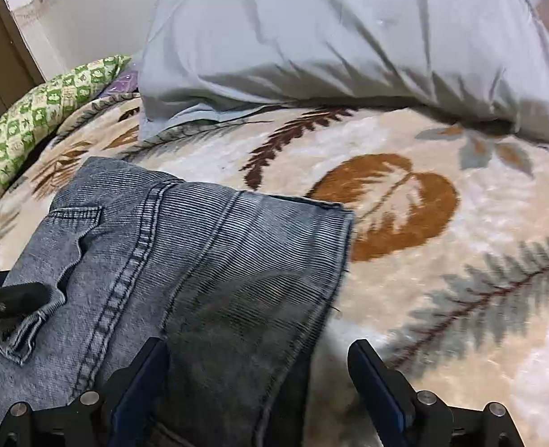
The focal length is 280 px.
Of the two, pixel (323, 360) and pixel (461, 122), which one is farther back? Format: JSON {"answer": "pixel (461, 122)"}
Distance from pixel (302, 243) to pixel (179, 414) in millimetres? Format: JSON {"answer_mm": 101}
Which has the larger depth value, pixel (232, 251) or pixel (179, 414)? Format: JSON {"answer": "pixel (232, 251)"}
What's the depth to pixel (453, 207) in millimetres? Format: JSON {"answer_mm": 194}
